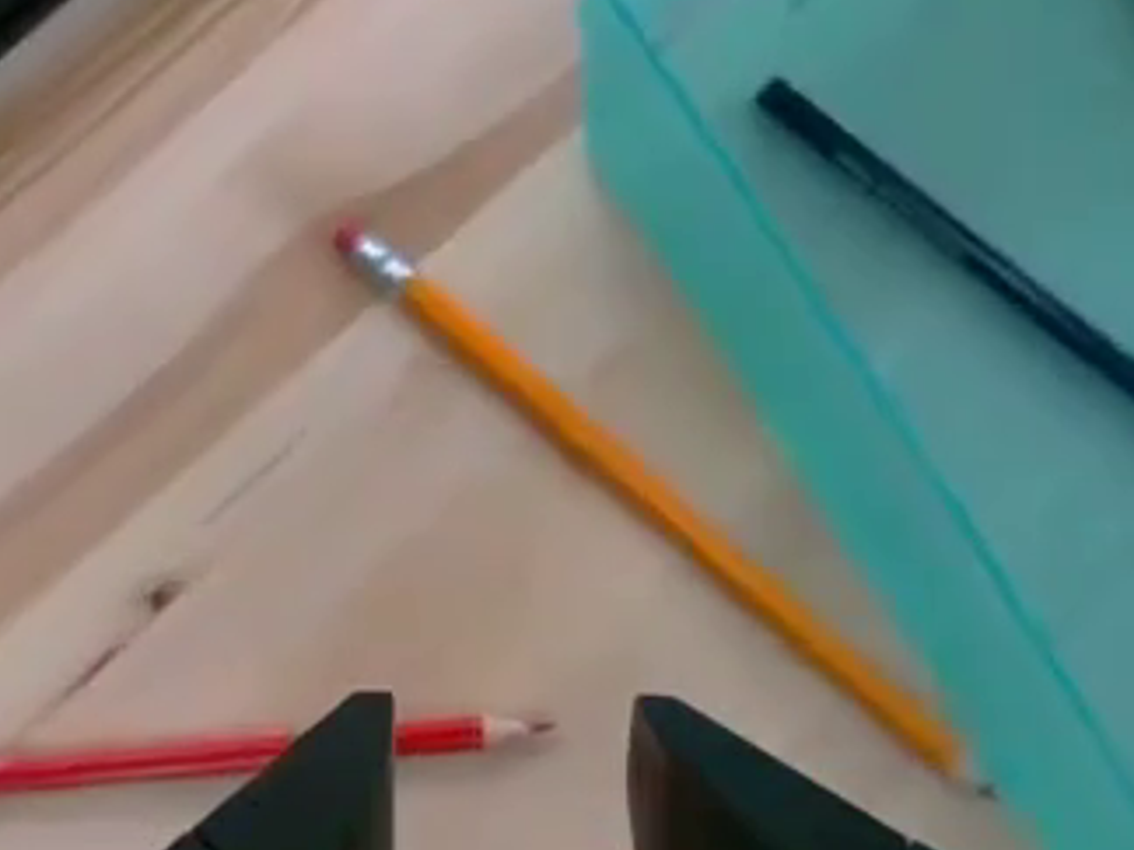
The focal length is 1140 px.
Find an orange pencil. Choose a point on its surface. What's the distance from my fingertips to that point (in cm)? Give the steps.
Where the fingertips would meet: at (532, 753), depth ≈ 11.0 cm
Orange pencil: at (586, 442), depth ≈ 24.7 cm
Ahead = object depth - fingertip depth = 24.7 - 11.0 = 13.7 cm
Right of the fingertips ≈ 2.4 cm
Down from the fingertips ≈ -4.4 cm
Distance = √(ahead² + right² + down²) = √(13.7² + 2.4² + (-4.4)²) = 14.6 cm
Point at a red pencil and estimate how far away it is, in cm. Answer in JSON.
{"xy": [12, 771], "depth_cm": 24.5}
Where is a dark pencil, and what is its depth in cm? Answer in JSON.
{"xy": [789, 106], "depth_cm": 25.1}
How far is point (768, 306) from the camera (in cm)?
25.3
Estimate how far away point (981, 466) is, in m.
0.255
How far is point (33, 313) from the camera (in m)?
0.246
